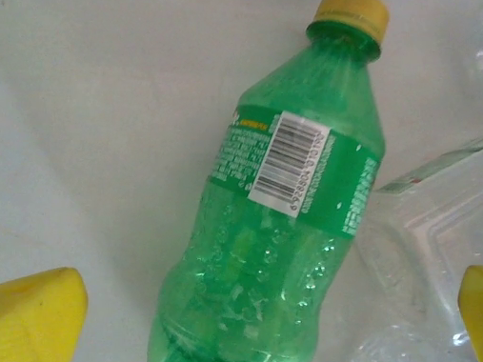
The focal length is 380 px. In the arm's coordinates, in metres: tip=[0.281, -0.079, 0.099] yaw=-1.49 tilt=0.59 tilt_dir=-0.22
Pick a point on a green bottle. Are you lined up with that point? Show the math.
Green bottle: at (282, 205)
Going straight down, the gripper lands at: (256, 266)
Offset right in the picture ≈ 0.008 m
Offset up in the picture ≈ 0.019 m
Picture right, in the arm's axes = (cos(yaw), sin(yaw)) = (cos(-1.49), sin(-1.49)) = (0.081, -0.997)
Picture up, in the arm's axes = (-sin(yaw), cos(yaw)) = (0.997, 0.081)
Move = offset right * picture right + offset up * picture up = 0.008 * (0.081, -0.997) + 0.019 * (0.997, 0.081) = (0.020, -0.006) m
Target = tip + move = (0.281, -0.079) + (0.020, -0.006) = (0.301, -0.085) m
Distance to move = sqrt(0.020^2 + (-0.006)^2) = 0.021 m
Lined up (within 0.02 m)? 0.021 >= 0.02, so no
